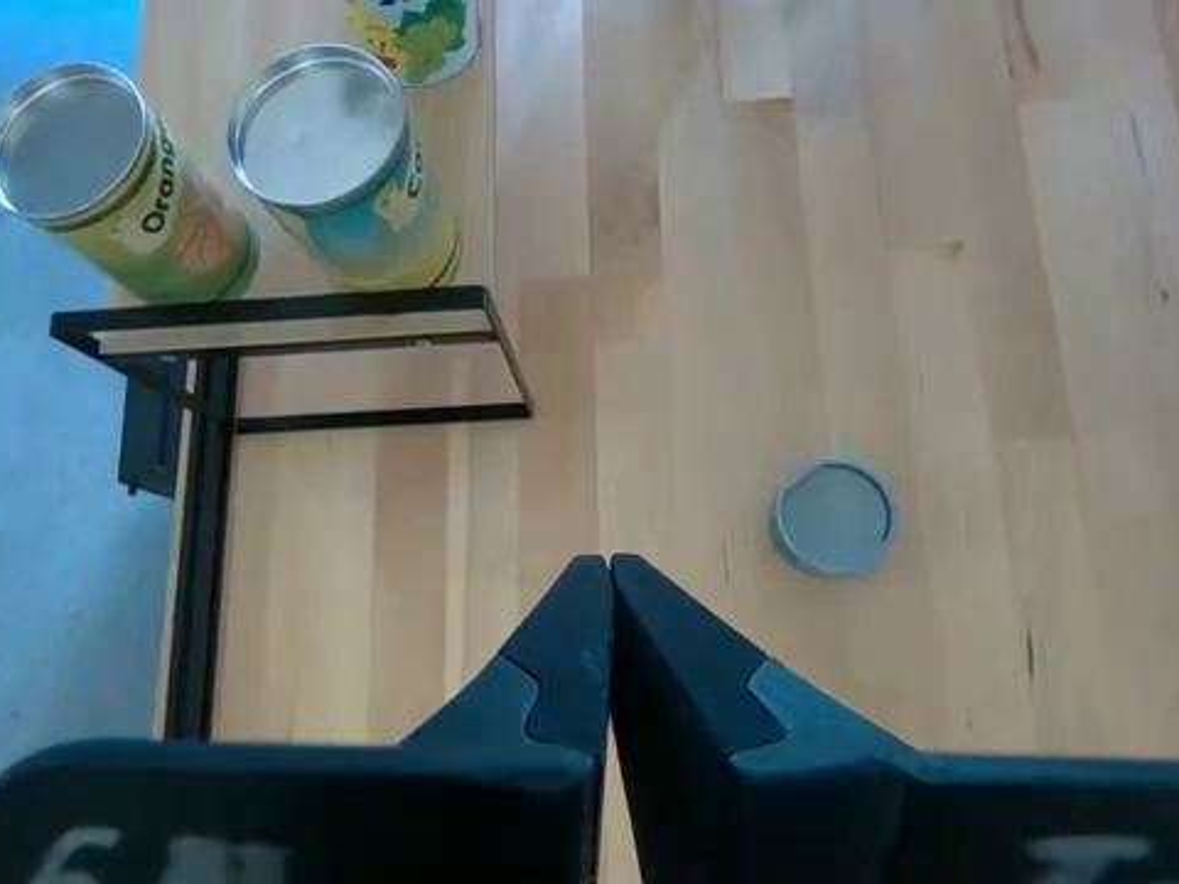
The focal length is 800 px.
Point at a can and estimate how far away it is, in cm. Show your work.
Pixel: (87, 168)
Edges: (85, 254), (166, 131)
Span in pixels = √((166 − 85)² + (254 − 131)²) = 147 px
Real span ≈ 5.8 cm
Depth = focal length × real span / span in pixels = 800 × 5.8 / 147 = 31.6 cm
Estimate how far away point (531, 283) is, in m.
0.531
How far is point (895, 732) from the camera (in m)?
0.440
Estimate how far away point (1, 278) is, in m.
1.583
